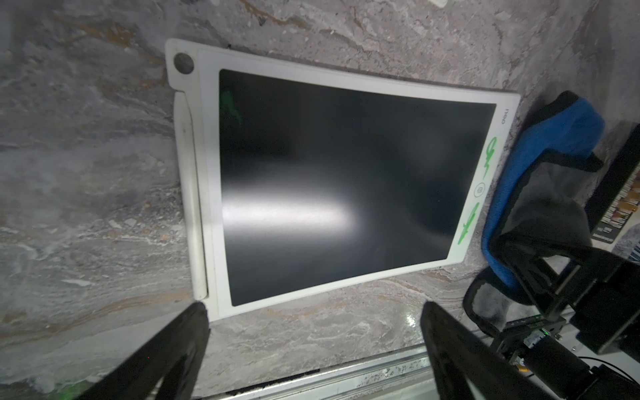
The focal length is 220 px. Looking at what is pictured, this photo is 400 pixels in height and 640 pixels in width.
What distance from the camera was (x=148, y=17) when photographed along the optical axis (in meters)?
0.098

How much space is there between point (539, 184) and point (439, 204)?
0.127 m

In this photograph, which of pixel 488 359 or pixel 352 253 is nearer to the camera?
pixel 488 359

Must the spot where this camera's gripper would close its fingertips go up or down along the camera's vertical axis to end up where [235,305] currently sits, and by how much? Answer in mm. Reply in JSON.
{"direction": "down", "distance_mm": 27}

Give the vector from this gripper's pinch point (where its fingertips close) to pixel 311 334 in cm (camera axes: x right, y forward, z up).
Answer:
(-0.4, 11.0, -7.2)

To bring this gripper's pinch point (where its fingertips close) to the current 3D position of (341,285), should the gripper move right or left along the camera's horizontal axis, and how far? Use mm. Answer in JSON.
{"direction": "right", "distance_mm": 22}

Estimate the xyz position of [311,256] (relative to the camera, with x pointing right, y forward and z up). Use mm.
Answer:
(-4, 172, -47)

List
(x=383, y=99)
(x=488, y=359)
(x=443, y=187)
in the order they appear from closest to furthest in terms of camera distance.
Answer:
(x=488, y=359) < (x=383, y=99) < (x=443, y=187)

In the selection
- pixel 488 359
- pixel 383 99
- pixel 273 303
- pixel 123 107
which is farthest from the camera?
pixel 273 303

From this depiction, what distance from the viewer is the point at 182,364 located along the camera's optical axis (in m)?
0.079

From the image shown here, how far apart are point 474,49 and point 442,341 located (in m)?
0.178

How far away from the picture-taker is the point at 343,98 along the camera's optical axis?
138 mm

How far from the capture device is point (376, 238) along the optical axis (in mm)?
189

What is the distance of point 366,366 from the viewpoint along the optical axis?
0.828 ft

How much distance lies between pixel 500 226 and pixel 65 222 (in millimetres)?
342

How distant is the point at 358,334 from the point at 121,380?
21.5 centimetres

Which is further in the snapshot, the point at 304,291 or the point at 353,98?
the point at 304,291

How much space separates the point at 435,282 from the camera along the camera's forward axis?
0.246 m

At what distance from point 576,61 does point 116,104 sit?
344mm

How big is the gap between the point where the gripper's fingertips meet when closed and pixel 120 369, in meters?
0.064

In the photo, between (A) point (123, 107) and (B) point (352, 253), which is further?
(B) point (352, 253)

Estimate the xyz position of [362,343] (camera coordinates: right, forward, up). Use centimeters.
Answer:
(4.9, 23.7, -15.1)

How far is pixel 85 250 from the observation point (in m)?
0.120

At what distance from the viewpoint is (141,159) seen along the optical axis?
0.115 metres

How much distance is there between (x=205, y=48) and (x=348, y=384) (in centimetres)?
31.6

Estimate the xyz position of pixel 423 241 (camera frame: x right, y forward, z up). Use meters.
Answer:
(0.101, 0.211, -0.044)

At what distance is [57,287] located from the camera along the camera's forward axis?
121 millimetres
